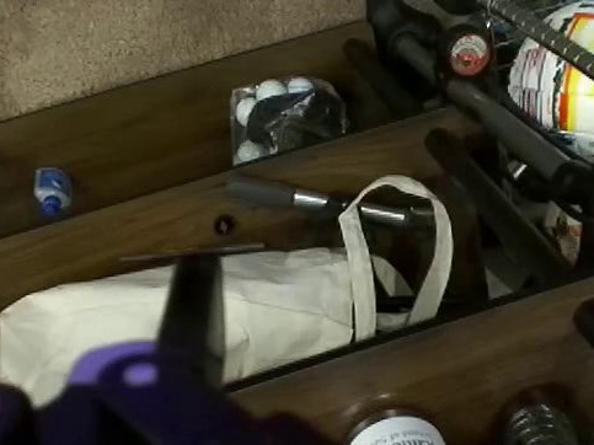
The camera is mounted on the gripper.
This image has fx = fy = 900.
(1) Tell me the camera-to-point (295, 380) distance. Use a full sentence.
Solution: From the lens, point (295, 380) is about 64.0 centimetres away.
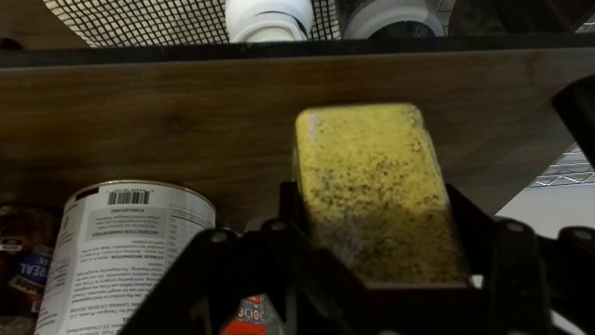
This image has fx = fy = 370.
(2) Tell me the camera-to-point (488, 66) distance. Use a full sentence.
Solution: From the lens, point (488, 66) is about 18.8 centimetres away.
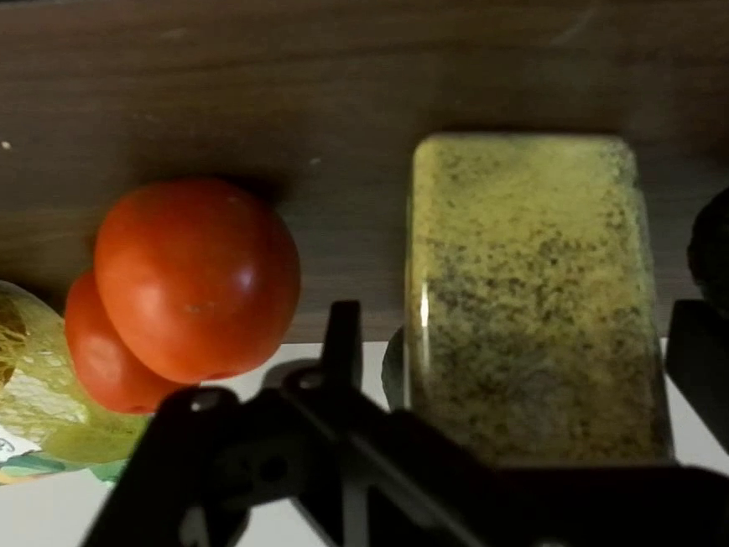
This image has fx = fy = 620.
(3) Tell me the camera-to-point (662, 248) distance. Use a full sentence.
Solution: From the lens, point (662, 248) is about 22.5 centimetres away.
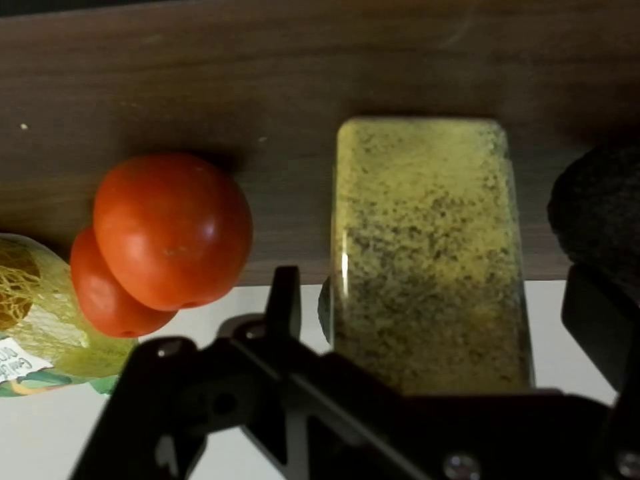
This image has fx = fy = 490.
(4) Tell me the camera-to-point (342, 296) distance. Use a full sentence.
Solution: From the lens, point (342, 296) is about 14.6 centimetres away.
